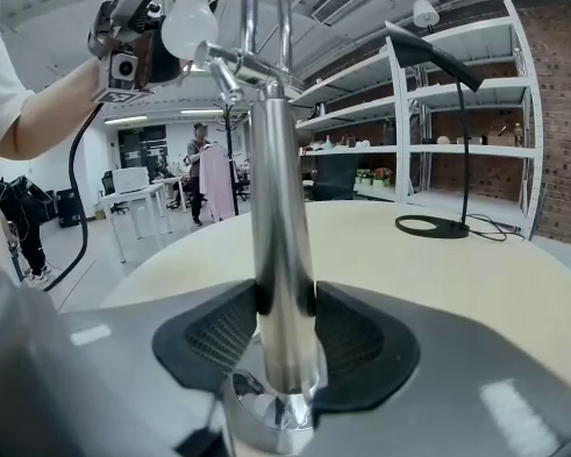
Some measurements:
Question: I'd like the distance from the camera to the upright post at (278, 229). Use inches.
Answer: 3.5 inches.

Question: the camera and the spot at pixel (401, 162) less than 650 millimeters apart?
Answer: No.

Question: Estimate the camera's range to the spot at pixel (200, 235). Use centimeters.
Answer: 49.3 centimeters.

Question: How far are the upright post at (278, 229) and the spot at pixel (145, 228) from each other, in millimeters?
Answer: 3323 millimeters.

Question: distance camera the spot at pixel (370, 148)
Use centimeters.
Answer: 135.9 centimeters.

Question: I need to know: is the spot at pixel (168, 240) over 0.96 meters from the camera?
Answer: Yes.

